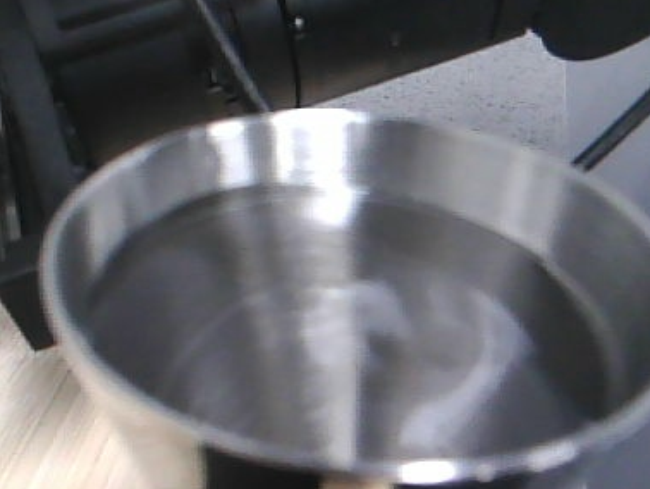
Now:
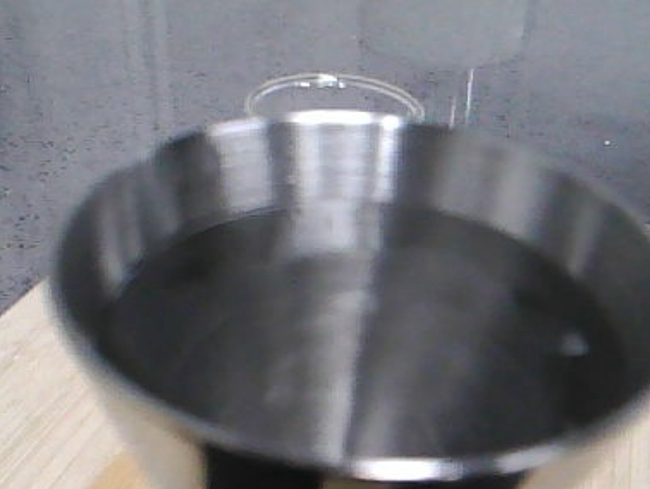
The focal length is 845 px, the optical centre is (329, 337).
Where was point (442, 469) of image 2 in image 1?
moved
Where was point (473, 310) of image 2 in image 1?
moved
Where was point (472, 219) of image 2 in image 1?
moved
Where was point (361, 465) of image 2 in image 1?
moved
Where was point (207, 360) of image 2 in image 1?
moved
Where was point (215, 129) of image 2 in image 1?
moved
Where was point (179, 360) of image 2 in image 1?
moved
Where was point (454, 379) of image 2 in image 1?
moved
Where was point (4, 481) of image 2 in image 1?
out of view
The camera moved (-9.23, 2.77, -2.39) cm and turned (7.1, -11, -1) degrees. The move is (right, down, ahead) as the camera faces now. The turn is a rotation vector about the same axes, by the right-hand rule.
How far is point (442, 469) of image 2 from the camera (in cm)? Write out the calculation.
In image 1: it moved, so can't triangulate
Depth ≈ 5.3 cm
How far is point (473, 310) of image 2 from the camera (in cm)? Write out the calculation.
In image 1: it moved, so can't triangulate
Depth ≈ 9.8 cm
